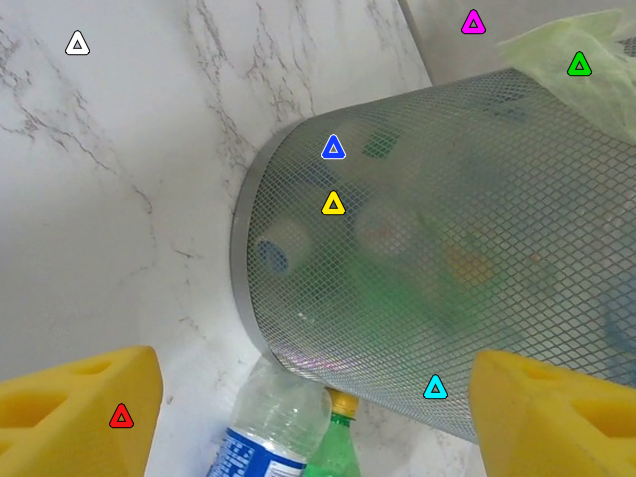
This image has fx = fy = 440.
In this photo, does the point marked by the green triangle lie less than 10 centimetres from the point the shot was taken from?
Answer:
No
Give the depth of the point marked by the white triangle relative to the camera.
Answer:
20.7 centimetres
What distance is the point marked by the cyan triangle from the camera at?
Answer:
21.2 centimetres
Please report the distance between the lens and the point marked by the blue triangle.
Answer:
26.5 centimetres
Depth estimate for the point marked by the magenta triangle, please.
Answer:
48.6 centimetres
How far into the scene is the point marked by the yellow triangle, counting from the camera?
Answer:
24.4 centimetres
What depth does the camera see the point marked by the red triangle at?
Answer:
7.8 centimetres
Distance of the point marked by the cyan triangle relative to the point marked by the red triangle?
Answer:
16.7 centimetres
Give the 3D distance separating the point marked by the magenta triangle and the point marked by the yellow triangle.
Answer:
37.0 centimetres
